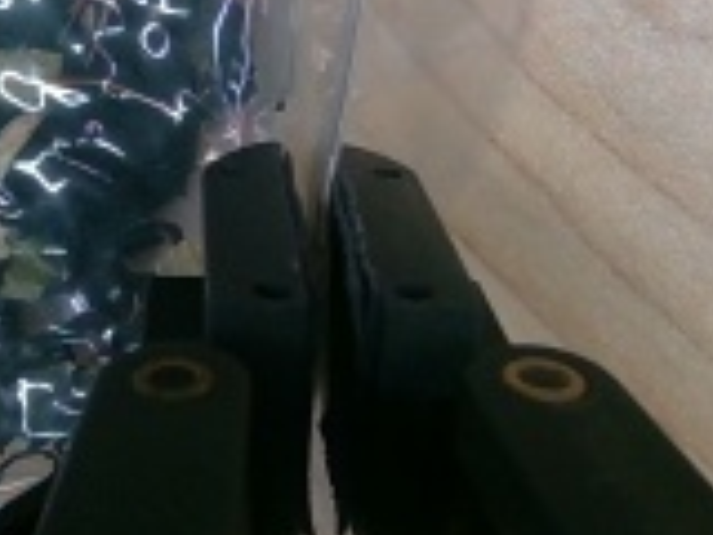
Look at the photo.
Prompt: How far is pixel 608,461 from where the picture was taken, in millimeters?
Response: The camera is 69 mm from pixel 608,461.

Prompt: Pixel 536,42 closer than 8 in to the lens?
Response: yes

